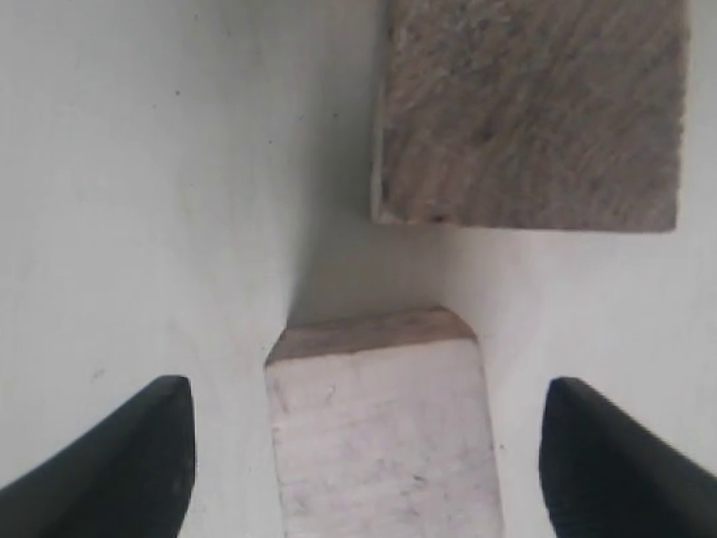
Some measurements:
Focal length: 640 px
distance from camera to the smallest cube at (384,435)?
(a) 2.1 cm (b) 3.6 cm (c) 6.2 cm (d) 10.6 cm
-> d
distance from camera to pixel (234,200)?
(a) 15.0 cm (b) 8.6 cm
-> a
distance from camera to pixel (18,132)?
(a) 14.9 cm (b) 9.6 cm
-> a
